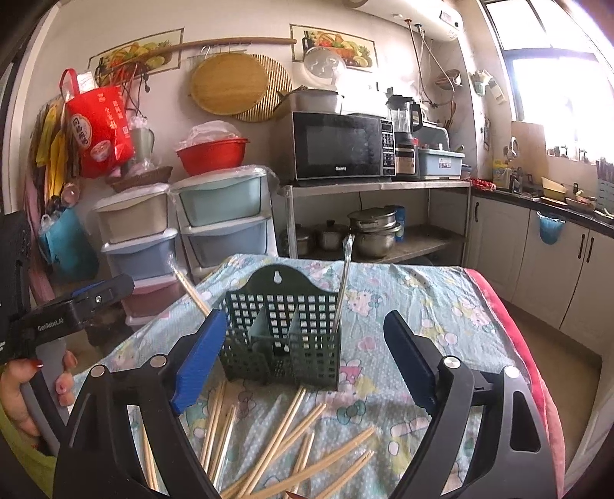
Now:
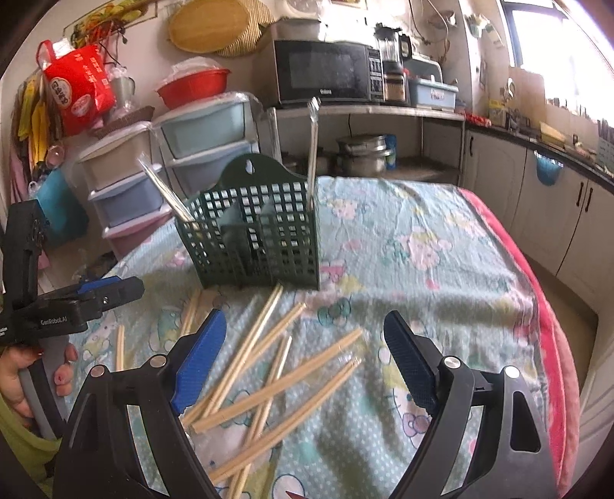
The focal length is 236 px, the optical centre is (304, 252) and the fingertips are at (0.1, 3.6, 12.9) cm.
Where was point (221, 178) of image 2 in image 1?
[249, 282]
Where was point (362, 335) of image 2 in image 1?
[375, 432]
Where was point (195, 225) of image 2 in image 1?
[225, 332]
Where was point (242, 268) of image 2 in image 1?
[268, 369]
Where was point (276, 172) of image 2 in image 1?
[302, 284]
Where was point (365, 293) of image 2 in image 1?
[378, 395]
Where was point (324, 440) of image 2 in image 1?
out of view
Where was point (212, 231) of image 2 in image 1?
[240, 336]
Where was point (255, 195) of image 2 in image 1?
[281, 303]
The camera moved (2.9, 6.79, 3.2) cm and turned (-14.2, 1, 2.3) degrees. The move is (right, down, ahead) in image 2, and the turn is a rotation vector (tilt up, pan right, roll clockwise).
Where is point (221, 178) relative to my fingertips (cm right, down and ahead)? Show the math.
Same point in image 1: (249, 282)
Lens distortion: too large to triangulate
Depth ~ 30.3 cm
Right of the camera ~ -11.5 cm
Down from the camera ~ -10.3 cm
Offset = (right, down, depth) - fingertips = (-11.5, -10.3, 30.3) - (0.1, 3.6, 12.9) = (-11.6, -13.9, 17.4) cm
If I closed now, would that point be between the fingertips? no
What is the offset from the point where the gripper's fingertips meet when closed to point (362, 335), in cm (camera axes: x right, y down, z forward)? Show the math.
Same point in image 1: (375, 432)
Lens distortion: too large to triangulate
Depth ~ 23.1 cm
Right of the camera ~ 6.1 cm
Down from the camera ~ 8.7 cm
Offset = (right, down, depth) - fingertips = (6.1, 8.7, 23.1) - (0.1, 3.6, 12.9) = (6.0, 5.1, 10.2) cm
If I closed now, would that point be between the fingertips? no
